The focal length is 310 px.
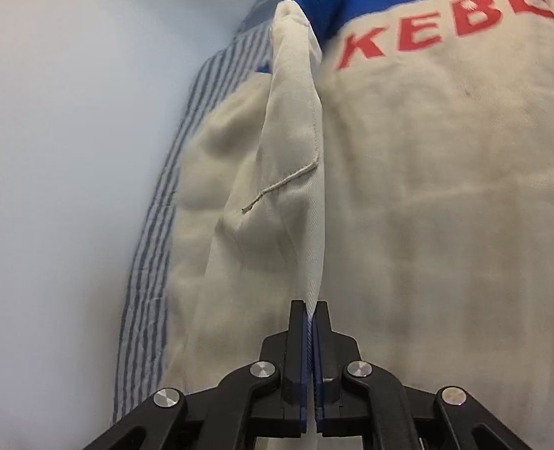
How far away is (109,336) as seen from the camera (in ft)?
1.222

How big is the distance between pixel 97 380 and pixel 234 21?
0.733 m

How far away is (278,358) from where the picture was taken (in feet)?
0.292

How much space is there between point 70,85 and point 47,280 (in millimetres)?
291

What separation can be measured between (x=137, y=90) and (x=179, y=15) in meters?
0.204

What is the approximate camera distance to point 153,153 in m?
0.451

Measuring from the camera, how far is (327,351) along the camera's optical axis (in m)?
0.088

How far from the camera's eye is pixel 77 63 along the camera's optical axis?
363mm

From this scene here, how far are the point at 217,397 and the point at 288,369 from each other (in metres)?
0.022

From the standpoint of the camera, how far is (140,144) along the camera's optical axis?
44.1 centimetres

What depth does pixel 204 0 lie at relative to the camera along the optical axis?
527 mm

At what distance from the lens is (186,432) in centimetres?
6.5

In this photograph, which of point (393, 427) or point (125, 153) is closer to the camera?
point (393, 427)

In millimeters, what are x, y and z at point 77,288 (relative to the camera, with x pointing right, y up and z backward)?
(-286, -88, -363)

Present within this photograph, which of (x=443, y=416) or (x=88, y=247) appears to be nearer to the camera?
(x=443, y=416)

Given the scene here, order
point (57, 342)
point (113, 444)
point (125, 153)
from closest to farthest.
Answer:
point (113, 444)
point (57, 342)
point (125, 153)

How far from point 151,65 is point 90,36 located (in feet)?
0.438

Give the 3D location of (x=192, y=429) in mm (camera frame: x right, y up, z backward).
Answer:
(-24, -53, -65)

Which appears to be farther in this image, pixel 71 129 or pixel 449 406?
pixel 71 129

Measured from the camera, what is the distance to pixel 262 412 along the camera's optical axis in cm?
6.9

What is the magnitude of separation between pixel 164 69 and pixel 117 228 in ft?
0.955

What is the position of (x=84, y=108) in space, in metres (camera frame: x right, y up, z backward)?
(-0.302, 0.177, -0.381)

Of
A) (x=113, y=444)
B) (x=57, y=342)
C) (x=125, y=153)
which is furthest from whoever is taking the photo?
(x=125, y=153)
